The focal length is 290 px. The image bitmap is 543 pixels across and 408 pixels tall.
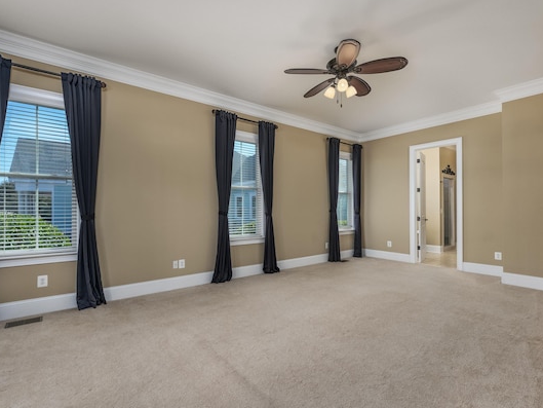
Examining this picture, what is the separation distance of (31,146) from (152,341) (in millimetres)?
2560

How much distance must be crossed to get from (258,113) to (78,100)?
2.73 meters

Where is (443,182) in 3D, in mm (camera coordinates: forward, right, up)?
(7954, 4725, 586)

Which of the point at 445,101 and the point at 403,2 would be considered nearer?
the point at 403,2

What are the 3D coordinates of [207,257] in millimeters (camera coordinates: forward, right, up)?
(4453, -988, -831)

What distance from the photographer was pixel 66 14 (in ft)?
8.94

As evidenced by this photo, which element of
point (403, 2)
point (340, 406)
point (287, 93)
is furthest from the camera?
point (287, 93)

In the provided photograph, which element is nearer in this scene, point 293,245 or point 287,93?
point 287,93

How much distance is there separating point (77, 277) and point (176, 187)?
164cm

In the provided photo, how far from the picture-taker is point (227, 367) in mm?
2118

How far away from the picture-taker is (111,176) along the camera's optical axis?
364 centimetres

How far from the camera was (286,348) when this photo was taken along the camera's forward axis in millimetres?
2398

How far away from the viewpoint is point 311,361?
86.5 inches

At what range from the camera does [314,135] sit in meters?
6.09

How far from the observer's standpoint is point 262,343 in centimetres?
250

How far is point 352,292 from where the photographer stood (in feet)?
13.1

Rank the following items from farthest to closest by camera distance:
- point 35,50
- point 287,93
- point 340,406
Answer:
point 287,93
point 35,50
point 340,406

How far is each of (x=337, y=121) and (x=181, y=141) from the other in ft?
10.9

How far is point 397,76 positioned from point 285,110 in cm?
201

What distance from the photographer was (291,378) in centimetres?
198

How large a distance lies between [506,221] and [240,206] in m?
4.22

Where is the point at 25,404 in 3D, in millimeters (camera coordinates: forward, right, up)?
(1711, -1487, -1209)

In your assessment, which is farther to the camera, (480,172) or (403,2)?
(480,172)
